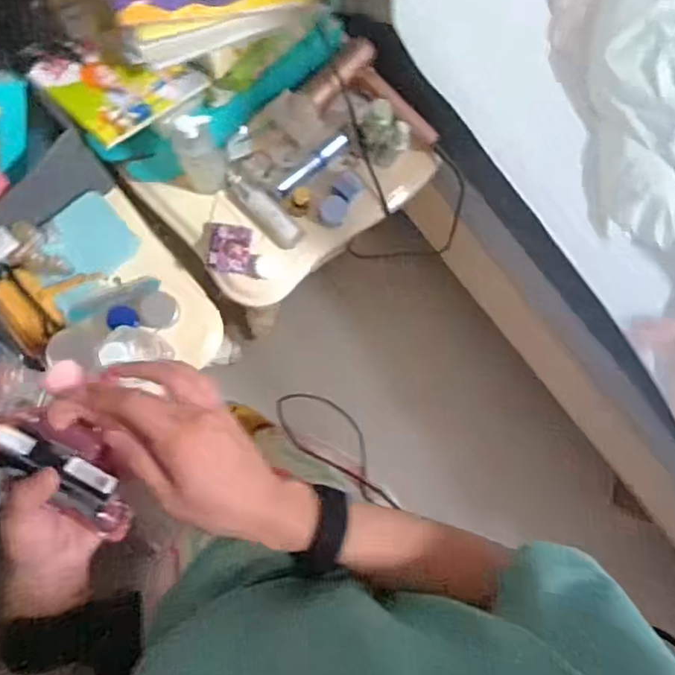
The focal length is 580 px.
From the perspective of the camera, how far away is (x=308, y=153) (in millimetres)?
847

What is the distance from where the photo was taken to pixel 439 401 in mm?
1536

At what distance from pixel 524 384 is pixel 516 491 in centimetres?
32.5

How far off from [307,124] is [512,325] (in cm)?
69.7

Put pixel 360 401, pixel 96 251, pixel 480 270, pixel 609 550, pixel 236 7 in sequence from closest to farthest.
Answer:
pixel 236 7
pixel 96 251
pixel 480 270
pixel 609 550
pixel 360 401

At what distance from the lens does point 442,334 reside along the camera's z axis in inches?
57.49

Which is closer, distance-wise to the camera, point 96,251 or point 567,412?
point 96,251

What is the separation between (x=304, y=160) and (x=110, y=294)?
333 mm

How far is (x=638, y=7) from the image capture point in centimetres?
84.5

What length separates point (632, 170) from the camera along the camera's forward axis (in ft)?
2.944

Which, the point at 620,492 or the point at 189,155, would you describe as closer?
the point at 189,155

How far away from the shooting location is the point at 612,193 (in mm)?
923

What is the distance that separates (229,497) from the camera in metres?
0.397

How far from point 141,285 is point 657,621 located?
4.583 ft

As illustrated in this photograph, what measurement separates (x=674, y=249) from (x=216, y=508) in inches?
32.99

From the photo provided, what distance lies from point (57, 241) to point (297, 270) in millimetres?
325

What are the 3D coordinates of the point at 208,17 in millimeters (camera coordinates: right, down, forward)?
(-146, -363, 655)

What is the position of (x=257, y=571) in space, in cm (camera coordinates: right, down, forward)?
(-6.8, 19.9, 50.3)

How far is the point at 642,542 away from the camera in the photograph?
1.345 metres

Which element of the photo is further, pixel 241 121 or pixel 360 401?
pixel 360 401

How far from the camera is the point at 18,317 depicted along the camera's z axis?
73.4cm

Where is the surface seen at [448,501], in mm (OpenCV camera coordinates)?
(303, 446, 1595)

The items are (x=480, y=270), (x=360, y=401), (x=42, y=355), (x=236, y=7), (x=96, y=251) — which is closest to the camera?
(x=236, y=7)
